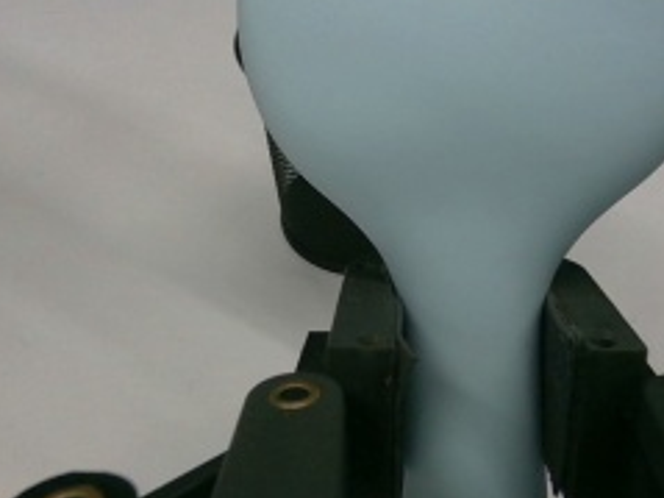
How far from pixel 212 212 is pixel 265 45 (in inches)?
9.74

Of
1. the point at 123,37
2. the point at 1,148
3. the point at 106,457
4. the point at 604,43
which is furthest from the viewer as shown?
the point at 123,37

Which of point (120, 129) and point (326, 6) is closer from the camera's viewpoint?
point (326, 6)

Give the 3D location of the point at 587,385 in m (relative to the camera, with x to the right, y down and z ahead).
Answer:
(0.028, 0.015, 0.063)

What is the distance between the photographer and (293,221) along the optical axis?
0.913 ft

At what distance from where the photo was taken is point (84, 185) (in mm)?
336

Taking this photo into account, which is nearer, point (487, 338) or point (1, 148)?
point (487, 338)

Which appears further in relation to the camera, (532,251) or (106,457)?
(106,457)

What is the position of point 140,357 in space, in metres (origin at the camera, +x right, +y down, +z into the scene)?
(-0.078, 0.045, 0.261)

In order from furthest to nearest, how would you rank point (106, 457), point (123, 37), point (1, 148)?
point (123, 37), point (1, 148), point (106, 457)

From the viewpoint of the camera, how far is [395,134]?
69 mm

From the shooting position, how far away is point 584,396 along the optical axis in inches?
2.50

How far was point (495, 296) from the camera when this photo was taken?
72mm

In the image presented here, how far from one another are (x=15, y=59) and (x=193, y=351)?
0.273 m

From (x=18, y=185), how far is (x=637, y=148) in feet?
1.108

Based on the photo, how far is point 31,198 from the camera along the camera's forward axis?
1.087ft

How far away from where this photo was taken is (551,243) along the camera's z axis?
71 millimetres

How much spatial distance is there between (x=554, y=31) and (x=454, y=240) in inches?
1.00

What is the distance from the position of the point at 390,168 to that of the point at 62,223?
283 millimetres

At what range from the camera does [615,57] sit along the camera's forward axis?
0.064m

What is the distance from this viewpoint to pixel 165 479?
0.738 ft

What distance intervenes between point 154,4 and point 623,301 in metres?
0.389

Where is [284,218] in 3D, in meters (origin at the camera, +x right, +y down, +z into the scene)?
(-0.021, -0.014, 0.289)
